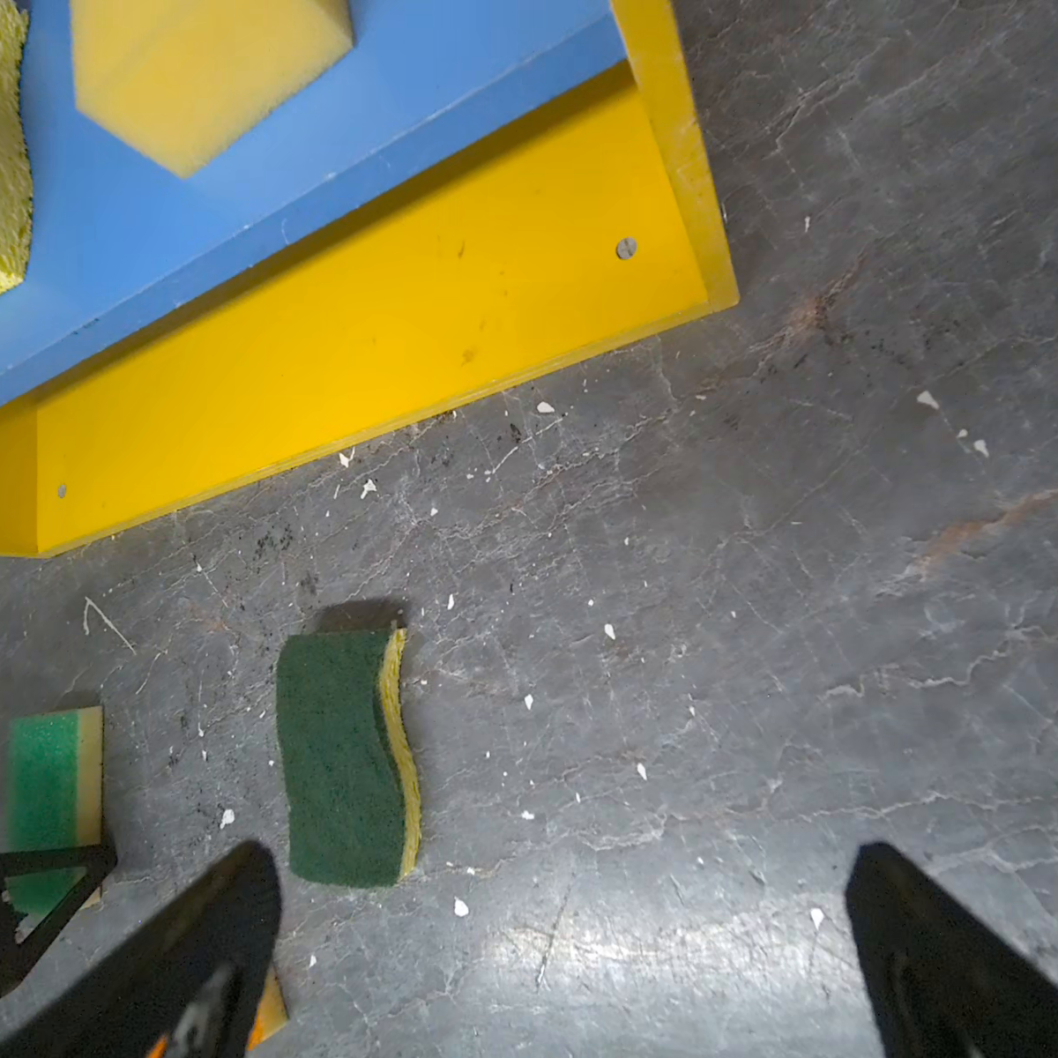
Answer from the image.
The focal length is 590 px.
- Would a 160 mm gap between the fingers be too small for the dark-green sponge at pixel (352,787)?
- no
- The location of the dark-green sponge at pixel (352,787): how do I move the blue board at pixel (140,236) there, using the camera's left/right, up/down and forward/back?
- right by 37 mm, down by 203 mm, forward by 89 mm
- Suppose the yellow sponge at pixel (182,68) doesn't move. Would the dark-green sponge at pixel (352,787) have to travel farther from the camera or closer to the camera to reach it?
- closer
- Vertically in the image, from the yellow sponge at pixel (182,68) to the dark-green sponge at pixel (352,787): up or down?
- down
- Which horizontal direction should the yellow sponge at pixel (182,68) be moved so that it is in the centre of the image, not off to one side?
- right
